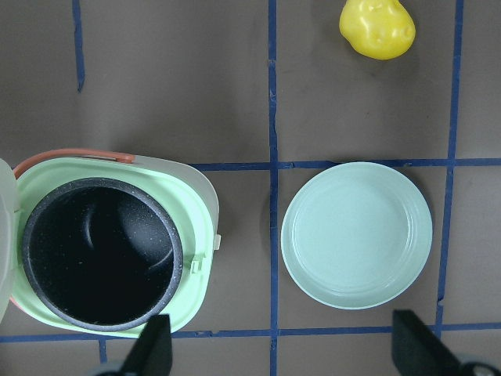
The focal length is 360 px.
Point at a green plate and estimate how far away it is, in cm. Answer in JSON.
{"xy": [357, 226], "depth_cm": 49.4}
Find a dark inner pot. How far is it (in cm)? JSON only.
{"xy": [103, 251], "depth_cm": 43.3}
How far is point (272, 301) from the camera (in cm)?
51.5
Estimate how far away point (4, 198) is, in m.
0.299
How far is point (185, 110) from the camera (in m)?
0.473
